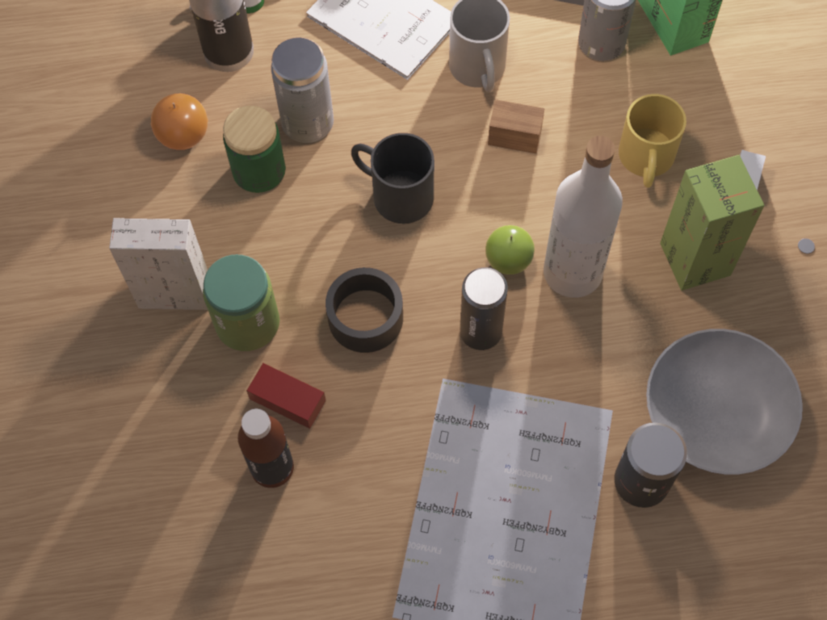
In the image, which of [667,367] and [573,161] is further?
[573,161]

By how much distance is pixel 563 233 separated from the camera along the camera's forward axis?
60.38 inches

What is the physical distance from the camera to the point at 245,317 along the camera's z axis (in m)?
1.551

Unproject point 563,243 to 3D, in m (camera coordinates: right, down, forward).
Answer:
(0.176, -0.078, 1.552)

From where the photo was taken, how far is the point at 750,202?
1509 millimetres

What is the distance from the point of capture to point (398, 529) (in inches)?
61.00

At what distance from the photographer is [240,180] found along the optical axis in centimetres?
171.1

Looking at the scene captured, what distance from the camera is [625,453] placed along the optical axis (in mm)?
1474

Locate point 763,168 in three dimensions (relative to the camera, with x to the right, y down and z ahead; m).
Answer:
(0.460, -0.186, 1.741)

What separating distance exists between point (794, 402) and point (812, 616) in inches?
9.78

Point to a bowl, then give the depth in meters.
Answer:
(726, 400), 1.606 meters

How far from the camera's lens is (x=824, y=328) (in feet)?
5.404

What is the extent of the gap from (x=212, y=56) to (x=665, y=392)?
748 mm

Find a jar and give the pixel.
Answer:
(253,148)

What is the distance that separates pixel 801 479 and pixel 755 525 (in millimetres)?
82

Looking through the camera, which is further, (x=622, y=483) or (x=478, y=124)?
(x=478, y=124)

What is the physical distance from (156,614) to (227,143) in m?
0.576

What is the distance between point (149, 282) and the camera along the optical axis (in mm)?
1595
